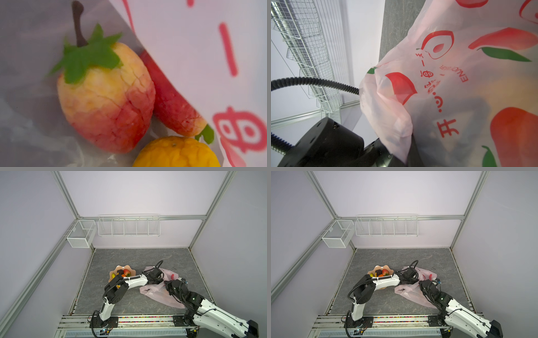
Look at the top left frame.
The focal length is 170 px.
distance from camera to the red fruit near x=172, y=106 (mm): 117
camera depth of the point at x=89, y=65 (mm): 95
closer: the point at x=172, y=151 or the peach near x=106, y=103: peach near x=106, y=103
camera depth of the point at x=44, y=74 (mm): 107
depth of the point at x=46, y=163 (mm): 107
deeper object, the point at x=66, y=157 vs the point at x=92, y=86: point at x=66, y=157
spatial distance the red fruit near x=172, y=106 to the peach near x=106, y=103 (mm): 48
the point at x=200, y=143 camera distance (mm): 118
